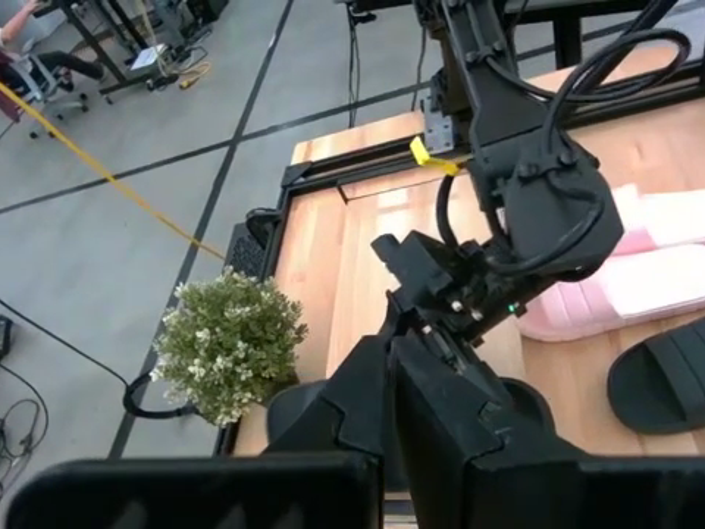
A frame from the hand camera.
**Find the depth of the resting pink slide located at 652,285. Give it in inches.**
21.3

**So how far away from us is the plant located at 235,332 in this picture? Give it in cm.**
52.8

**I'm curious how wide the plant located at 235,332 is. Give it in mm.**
151

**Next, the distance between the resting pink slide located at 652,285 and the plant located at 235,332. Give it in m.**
0.477

